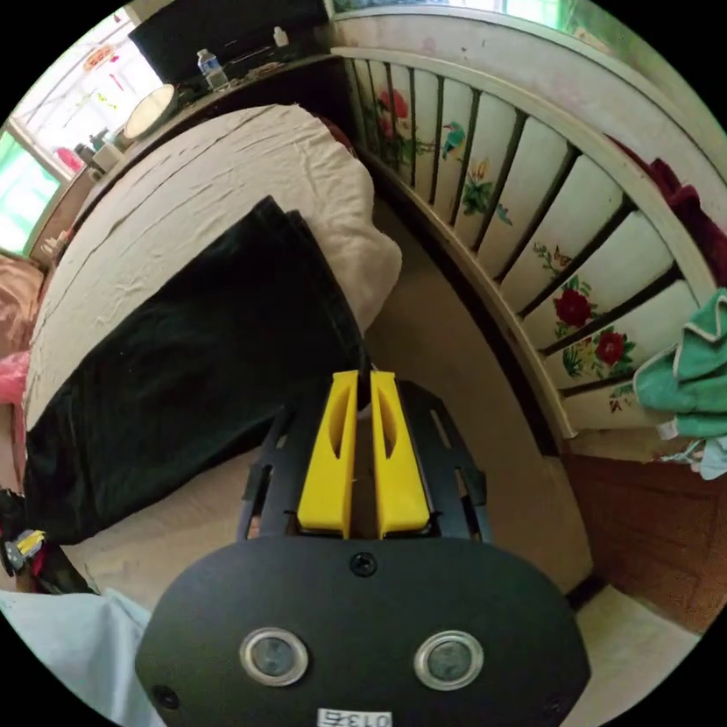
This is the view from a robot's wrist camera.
Would you say the spot at pixel x=428, y=190 is behind the spot at pixel x=499, y=396, depth-wise, from the camera's view? Reply YES or NO.
=> NO.
What is the depth value of the spot at pixel x=432, y=303? Answer in inches.
=> 41.8 inches.
What's the camera depth reading for the spot at pixel x=485, y=436? Answer in inches.
=> 36.1 inches.
How far does the camera sit from the spot at pixel x=484, y=424? Answer in inches.
=> 36.5 inches.
